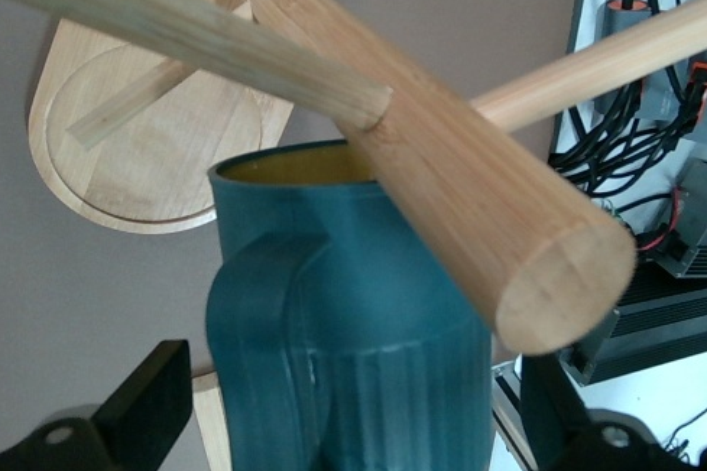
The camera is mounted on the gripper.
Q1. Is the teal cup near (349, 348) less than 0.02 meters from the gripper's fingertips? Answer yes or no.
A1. No

